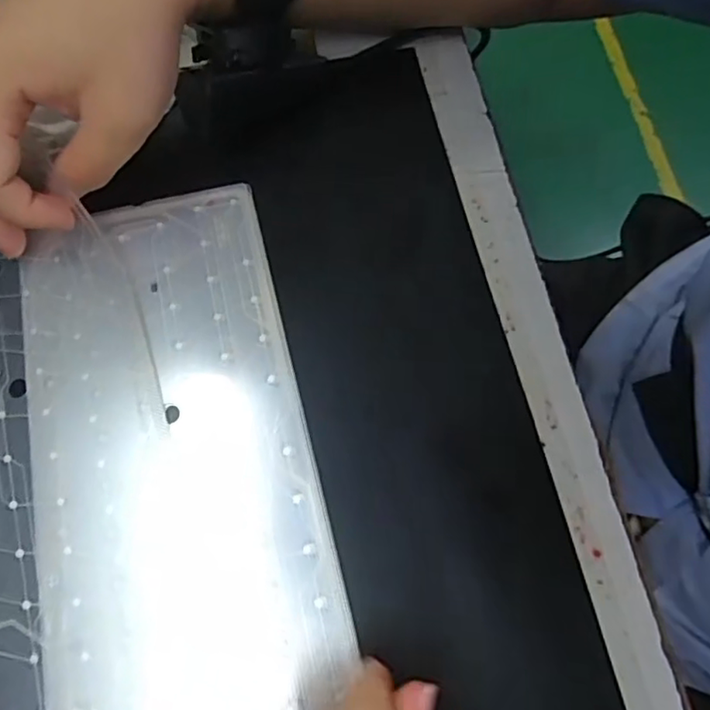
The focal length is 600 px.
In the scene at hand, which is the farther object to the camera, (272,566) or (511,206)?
(511,206)

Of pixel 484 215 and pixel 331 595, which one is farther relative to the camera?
pixel 484 215

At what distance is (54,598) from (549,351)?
0.22 meters

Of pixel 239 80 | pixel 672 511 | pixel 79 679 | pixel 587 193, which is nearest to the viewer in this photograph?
pixel 79 679

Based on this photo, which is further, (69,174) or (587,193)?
(587,193)

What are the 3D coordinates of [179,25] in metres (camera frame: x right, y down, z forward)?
(-0.069, -0.131, 0.217)

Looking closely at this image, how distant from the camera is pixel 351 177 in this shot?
0.29 metres

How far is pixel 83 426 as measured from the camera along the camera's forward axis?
0.799ft

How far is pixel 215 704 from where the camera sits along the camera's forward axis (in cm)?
22.6

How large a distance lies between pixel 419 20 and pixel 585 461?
0.22 metres

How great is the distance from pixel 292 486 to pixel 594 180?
1296 mm

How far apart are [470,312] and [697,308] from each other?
187 mm

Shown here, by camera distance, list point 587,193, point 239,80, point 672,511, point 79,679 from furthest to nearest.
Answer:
1. point 587,193
2. point 672,511
3. point 239,80
4. point 79,679

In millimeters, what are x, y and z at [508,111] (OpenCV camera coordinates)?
(303, -493, 1201)

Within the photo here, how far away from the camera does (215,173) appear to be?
0.893 ft

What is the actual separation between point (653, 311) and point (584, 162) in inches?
37.61

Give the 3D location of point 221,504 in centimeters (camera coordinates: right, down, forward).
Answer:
(-5.4, 5.8, 24.2)

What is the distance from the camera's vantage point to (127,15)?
0.20 m

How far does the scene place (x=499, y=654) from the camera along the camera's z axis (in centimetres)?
24.6

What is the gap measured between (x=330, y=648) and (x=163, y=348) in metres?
0.13

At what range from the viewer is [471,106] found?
306 mm

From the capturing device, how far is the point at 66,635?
22.6cm

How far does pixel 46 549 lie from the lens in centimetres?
23.2
